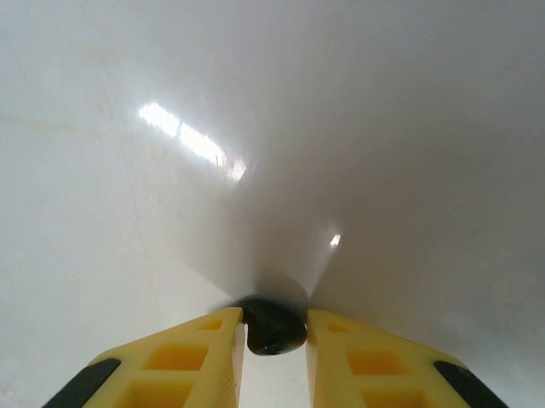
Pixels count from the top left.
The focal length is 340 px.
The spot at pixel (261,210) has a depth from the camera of 79mm.
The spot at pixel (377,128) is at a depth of 62mm.
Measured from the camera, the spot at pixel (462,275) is 73mm away.
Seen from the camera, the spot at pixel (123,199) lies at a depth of 90mm.
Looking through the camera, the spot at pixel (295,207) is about 76mm away.
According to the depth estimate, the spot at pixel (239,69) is 64mm from the camera.
